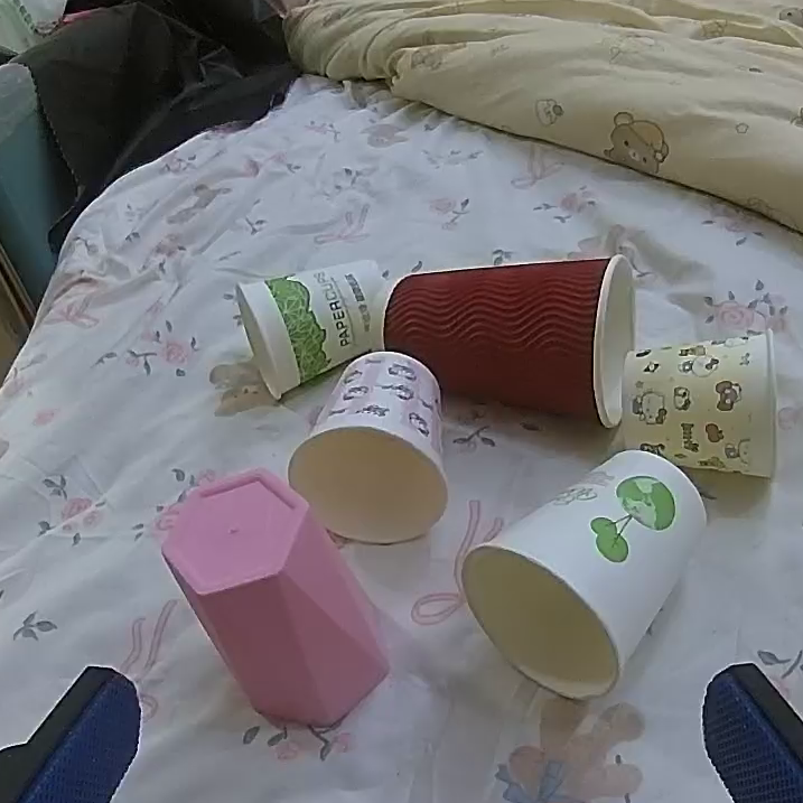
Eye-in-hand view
Facing the camera, which way do I nudge the purple-patterned cup at [376, 449] so it gets nearer the green leaf, my right or left? Answer in JSON.
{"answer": "left"}
If the dark red ribbed cup at [516, 348] were picked up and set down right beside the pink hexagonal cup at [276, 600], would it have moved mostly toward the camera or away from the camera? Answer in JSON.
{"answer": "toward the camera"}
Which way, left or right in the camera's view, would the dark red ribbed cup at [516, 348] move if kicked on the side turned toward the green-banded cup at [309, 326]? Answer in JSON.
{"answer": "right"}
From the viewpoint of someone looking back toward the camera, is the purple-patterned cup at [376, 449] right of the green leaf? Answer in JSON.
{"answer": "yes"}
Would a stick that only spans the distance from the camera to the green-banded cup at [309, 326] be long enough to touch the green leaf from the camera? Answer in JSON.
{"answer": "yes"}
If this photo were flipped vertically, top to bottom, would the dark red ribbed cup at [516, 348] be on the right or left side of the pink hexagonal cup at [276, 600]? Answer in JSON.
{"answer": "right"}
